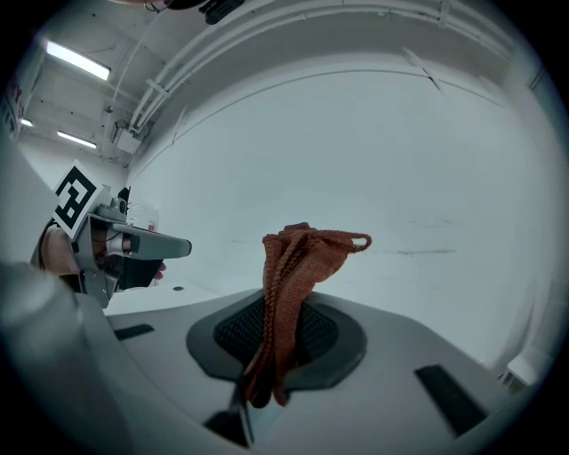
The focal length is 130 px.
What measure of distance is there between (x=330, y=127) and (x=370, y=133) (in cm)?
19.4

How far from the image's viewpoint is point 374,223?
45.7cm

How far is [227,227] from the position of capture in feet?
2.317

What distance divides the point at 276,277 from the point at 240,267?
628mm

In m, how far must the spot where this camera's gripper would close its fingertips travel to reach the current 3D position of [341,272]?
0.456

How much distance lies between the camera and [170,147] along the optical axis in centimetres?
123.4

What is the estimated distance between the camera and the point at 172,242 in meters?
0.142

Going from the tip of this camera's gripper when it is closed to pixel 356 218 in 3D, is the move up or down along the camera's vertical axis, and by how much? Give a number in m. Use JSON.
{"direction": "up", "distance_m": 0.074}

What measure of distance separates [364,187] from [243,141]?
2.422 feet

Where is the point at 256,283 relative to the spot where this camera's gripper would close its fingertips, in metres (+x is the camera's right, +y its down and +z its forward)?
(-0.126, 0.233, 0.492)

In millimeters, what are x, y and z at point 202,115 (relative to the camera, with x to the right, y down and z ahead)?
(-860, -1137, 1048)

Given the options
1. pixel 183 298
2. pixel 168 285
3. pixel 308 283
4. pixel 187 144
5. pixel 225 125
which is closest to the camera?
pixel 308 283

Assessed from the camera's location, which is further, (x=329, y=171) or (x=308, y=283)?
(x=329, y=171)

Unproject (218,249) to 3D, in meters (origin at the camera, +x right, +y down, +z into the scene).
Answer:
(-0.375, 0.145, 0.710)

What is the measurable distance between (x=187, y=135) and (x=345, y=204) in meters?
1.647

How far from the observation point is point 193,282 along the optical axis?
75.9 centimetres

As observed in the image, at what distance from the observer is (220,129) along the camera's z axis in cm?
87.0

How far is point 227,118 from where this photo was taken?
0.862 m

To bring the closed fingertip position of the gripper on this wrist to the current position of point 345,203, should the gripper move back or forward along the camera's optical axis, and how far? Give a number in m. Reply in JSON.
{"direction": "forward", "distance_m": 0.400}

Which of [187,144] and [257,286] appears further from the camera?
[187,144]

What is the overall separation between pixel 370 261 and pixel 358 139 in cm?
53.3

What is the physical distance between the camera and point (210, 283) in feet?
2.301

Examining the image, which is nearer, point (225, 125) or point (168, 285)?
point (168, 285)

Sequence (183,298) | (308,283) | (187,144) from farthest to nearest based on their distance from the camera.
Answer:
(187,144) → (183,298) → (308,283)

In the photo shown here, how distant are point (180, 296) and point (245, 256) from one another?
1.379ft

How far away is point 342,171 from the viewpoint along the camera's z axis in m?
0.524

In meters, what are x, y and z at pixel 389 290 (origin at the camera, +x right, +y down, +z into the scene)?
(0.397, 0.251, 0.401)
